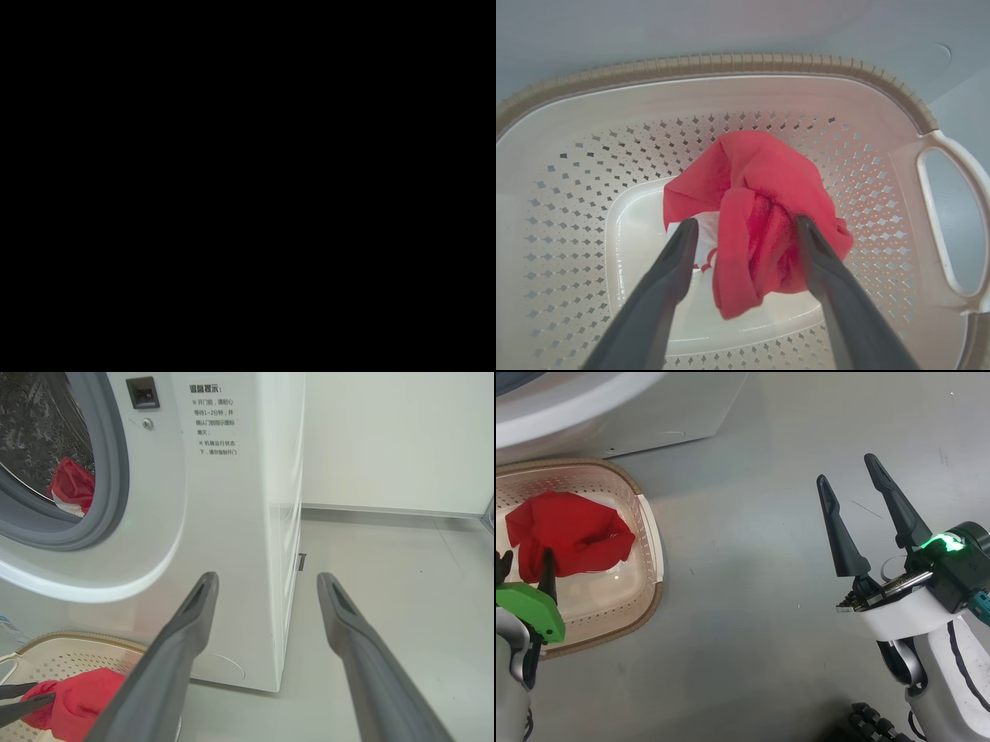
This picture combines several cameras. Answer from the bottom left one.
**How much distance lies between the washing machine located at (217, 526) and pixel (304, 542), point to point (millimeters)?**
580

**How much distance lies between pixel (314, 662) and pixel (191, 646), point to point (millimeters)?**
445

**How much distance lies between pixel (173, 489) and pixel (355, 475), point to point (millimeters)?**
635

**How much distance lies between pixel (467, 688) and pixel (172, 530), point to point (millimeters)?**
533

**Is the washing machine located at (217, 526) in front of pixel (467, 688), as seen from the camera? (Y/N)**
Y.

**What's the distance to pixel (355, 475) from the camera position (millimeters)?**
705

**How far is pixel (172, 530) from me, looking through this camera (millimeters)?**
249

